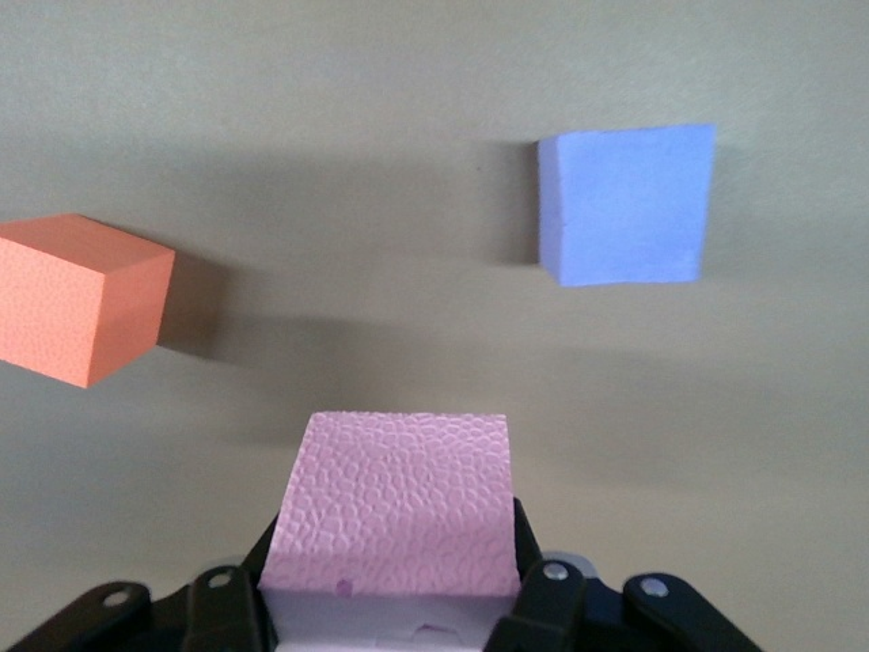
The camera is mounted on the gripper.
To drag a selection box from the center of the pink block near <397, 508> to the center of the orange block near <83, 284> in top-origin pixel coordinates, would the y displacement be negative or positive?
negative
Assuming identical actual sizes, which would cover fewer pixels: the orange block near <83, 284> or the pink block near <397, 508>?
the orange block
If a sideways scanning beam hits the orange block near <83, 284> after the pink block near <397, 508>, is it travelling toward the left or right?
left
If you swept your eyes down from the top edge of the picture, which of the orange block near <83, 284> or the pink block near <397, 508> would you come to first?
the orange block
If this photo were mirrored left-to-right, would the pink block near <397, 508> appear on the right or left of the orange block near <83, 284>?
left
